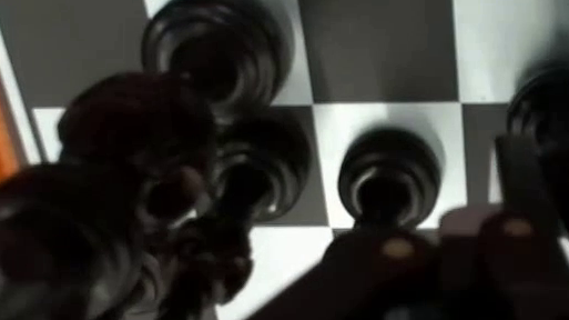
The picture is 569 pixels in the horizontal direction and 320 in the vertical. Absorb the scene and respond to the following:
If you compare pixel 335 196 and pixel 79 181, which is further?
pixel 335 196

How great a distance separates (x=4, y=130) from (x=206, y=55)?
81 millimetres

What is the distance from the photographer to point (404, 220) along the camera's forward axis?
131 mm

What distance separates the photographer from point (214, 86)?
0.201 metres

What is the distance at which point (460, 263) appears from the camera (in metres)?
0.124

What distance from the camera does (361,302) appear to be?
112mm

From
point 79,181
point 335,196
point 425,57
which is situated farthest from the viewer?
point 335,196

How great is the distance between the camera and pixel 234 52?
7.90 inches

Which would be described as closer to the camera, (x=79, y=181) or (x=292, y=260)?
(x=79, y=181)

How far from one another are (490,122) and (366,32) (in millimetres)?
40

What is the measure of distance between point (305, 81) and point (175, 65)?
0.033 m

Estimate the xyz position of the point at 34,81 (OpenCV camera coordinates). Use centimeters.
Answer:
(-6.6, -2.2, 23.6)

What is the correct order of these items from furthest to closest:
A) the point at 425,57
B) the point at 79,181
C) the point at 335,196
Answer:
the point at 335,196 > the point at 425,57 > the point at 79,181

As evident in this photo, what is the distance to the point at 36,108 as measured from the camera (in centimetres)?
24.0

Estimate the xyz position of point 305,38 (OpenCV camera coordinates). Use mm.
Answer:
(5, -31, 208)

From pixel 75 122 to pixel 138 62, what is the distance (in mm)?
64

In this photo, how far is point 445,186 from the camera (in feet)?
0.718

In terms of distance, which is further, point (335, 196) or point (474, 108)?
point (335, 196)

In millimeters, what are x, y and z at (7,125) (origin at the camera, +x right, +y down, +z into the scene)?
(-75, -10, 245)

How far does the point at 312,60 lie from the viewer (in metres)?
0.211

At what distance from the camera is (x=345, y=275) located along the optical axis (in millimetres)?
118

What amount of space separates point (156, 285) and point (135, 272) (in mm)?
43

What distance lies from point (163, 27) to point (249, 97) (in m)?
0.027
